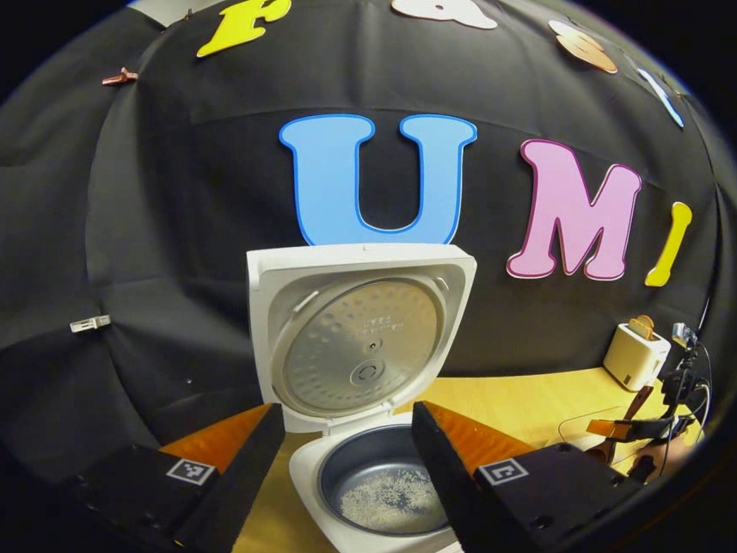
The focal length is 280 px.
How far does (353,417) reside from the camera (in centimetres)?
32.0

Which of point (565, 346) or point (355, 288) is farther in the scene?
point (565, 346)

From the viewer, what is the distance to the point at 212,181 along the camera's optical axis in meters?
0.47

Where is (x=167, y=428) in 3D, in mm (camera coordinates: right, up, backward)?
(-558, -489, -508)

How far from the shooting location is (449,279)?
29.9cm

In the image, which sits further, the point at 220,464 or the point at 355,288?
the point at 355,288

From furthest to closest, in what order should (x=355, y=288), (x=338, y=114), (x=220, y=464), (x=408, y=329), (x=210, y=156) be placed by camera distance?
1. (x=210, y=156)
2. (x=338, y=114)
3. (x=408, y=329)
4. (x=355, y=288)
5. (x=220, y=464)

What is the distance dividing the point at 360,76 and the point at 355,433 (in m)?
0.66

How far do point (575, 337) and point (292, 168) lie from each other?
833 millimetres

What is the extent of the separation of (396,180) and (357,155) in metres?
0.09

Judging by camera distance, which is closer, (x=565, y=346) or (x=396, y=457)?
(x=396, y=457)

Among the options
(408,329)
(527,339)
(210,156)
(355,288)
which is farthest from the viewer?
(527,339)

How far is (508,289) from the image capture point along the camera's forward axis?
0.54 metres

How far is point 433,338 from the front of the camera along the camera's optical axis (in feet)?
1.11

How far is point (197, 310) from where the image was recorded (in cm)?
59.6

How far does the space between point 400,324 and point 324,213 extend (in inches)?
11.57

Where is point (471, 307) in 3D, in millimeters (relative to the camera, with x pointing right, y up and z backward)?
(222, -74, -560)

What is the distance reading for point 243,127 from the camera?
1.408ft

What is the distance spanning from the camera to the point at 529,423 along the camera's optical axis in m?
0.48

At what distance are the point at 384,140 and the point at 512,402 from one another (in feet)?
2.41

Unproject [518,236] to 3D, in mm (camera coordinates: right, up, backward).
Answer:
(296, 89, -484)

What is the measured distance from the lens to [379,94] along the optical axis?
397mm

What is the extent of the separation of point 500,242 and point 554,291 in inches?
8.03
